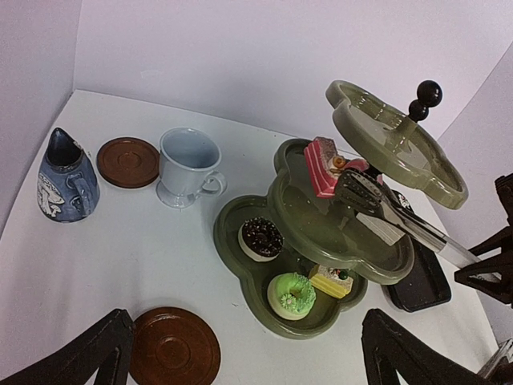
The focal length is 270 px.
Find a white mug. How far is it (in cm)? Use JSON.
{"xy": [189, 154], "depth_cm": 39.9}
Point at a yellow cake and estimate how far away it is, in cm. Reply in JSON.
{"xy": [332, 281], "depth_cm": 37.9}
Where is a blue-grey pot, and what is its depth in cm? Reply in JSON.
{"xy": [68, 190], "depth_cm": 28.1}
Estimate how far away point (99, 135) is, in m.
0.43
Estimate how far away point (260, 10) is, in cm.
46.5
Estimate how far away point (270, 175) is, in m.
0.55
